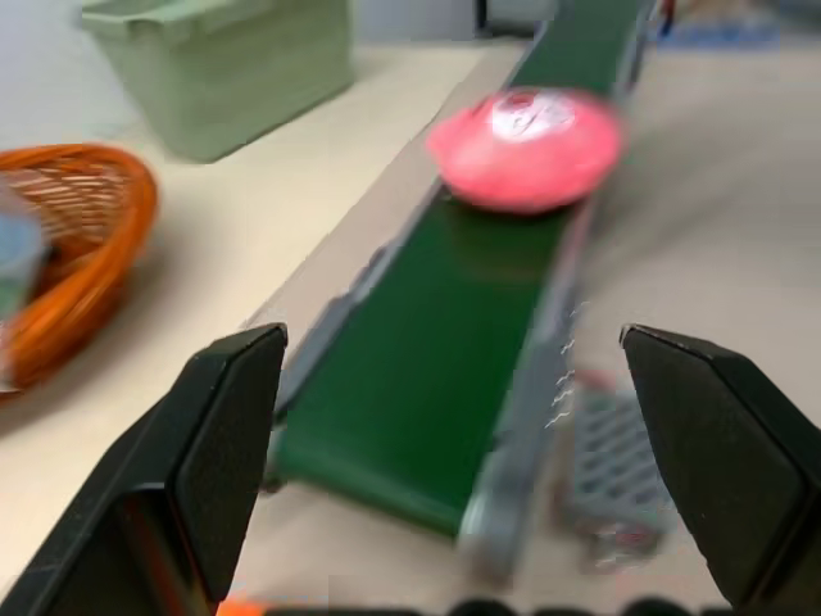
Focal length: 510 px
Let me know the length of the toy at (526, 144). Measure in inches.
Approx. 4.0 inches
How far off is the toy at (526, 144) from whoever took this picture in inches?
Approx. 10.1 inches
